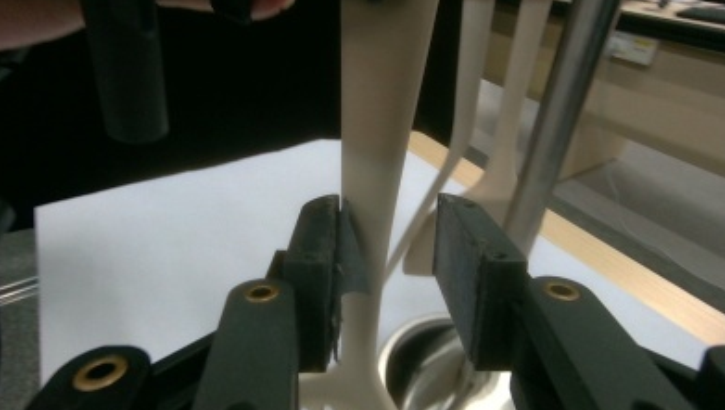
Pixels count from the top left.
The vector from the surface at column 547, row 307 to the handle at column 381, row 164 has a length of 5.1 cm.
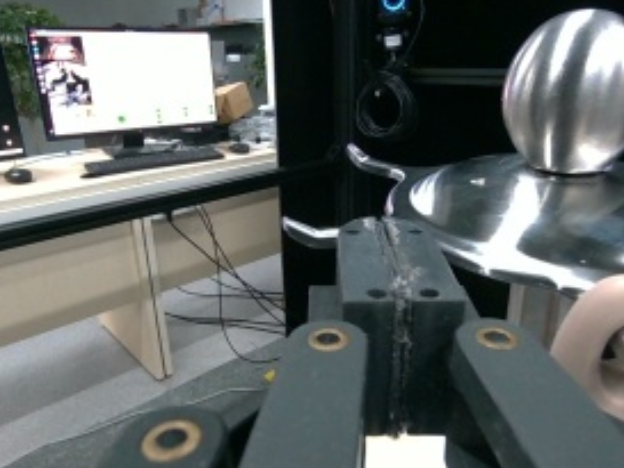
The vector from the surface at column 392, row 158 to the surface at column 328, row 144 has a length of 18.6 cm.
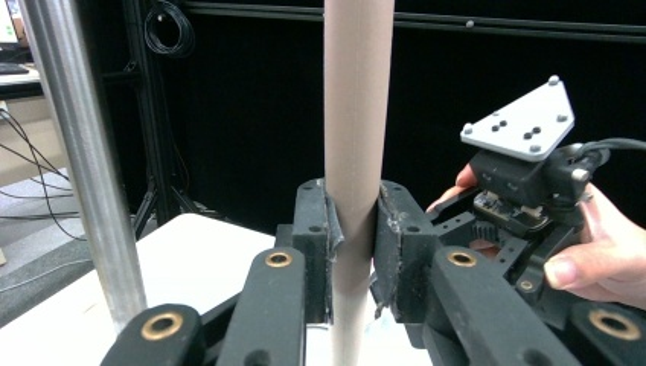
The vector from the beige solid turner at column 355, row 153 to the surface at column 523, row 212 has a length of 16.8 cm.
